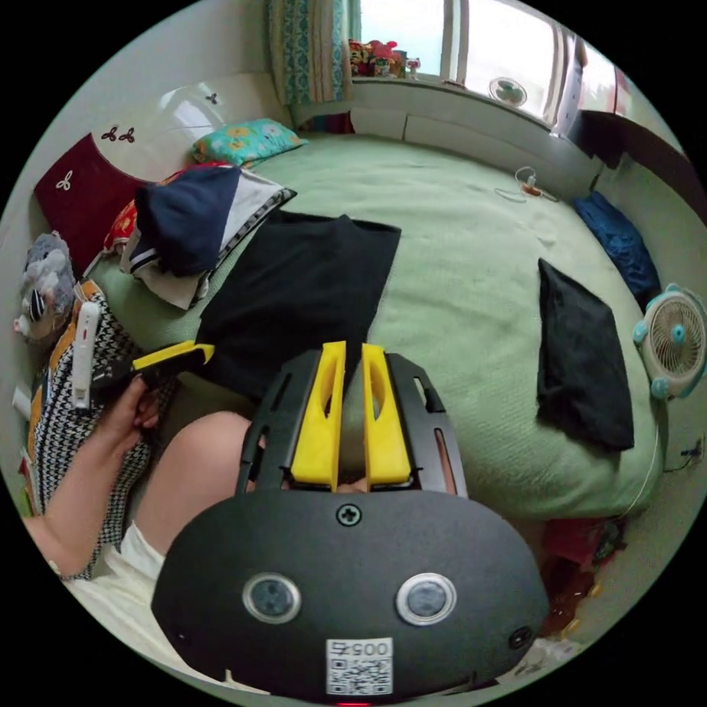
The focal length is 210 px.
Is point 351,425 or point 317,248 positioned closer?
point 351,425

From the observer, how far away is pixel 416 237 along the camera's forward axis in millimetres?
392

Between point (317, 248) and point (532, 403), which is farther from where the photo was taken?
point (317, 248)

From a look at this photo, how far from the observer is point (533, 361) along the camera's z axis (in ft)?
0.840

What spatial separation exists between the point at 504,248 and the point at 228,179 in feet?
2.194

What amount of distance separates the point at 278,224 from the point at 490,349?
1.526ft

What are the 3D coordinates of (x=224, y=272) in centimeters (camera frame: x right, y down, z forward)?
(-26.5, -16.6, 37.5)

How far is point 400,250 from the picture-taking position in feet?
1.228

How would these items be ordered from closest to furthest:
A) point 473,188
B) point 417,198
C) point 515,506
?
point 515,506 → point 417,198 → point 473,188

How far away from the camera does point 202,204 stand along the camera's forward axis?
1.015ft

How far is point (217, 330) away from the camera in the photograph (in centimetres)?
29.3

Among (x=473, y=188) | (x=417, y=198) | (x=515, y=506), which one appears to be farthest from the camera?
(x=473, y=188)

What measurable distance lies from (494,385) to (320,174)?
0.789 metres

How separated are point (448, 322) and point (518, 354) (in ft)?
0.394

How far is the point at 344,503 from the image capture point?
4.7 cm

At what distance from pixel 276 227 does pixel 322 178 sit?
0.348m

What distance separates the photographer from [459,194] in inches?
20.38

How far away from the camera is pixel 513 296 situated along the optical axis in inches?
12.20

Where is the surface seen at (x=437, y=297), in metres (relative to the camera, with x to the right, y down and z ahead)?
(0.135, -0.089, 0.319)

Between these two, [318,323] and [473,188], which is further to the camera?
[473,188]

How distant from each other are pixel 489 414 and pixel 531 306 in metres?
0.230

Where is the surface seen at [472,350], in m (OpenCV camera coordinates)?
(0.166, -0.004, 0.272)

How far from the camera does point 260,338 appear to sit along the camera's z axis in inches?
11.38
